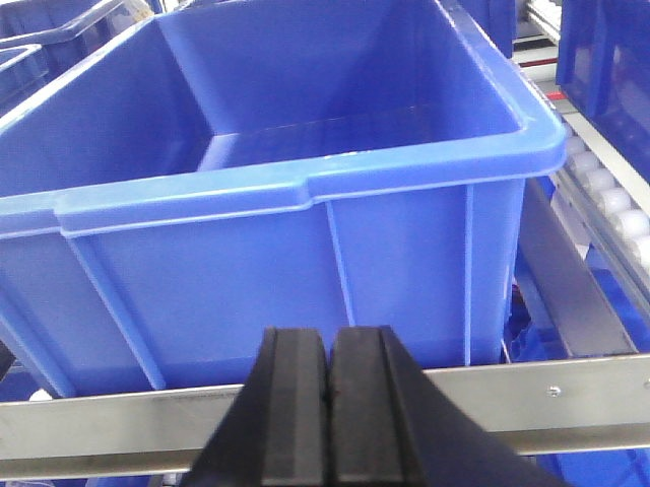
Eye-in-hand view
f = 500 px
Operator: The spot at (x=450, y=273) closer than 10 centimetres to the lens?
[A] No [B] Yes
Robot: A
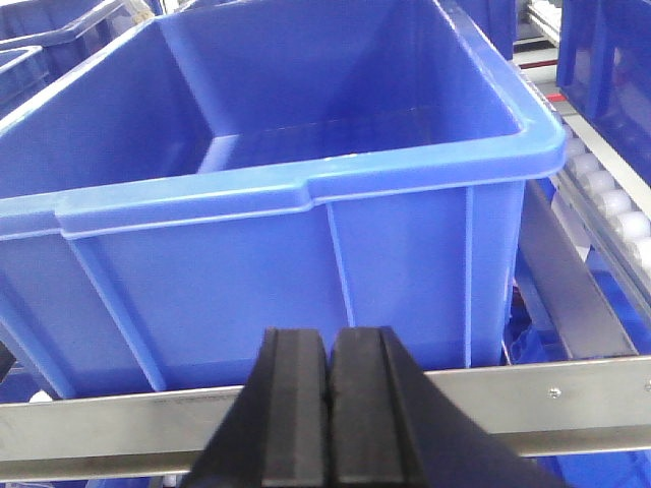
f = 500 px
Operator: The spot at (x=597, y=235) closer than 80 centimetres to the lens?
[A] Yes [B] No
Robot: A
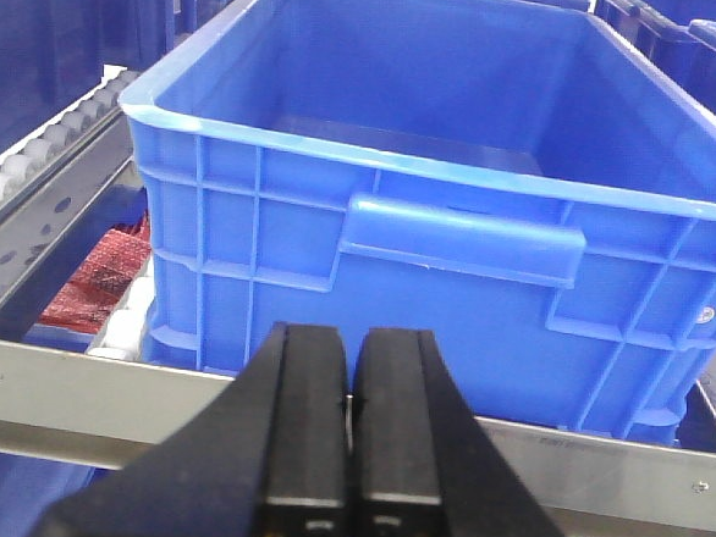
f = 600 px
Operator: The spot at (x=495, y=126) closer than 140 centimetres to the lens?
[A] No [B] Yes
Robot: B
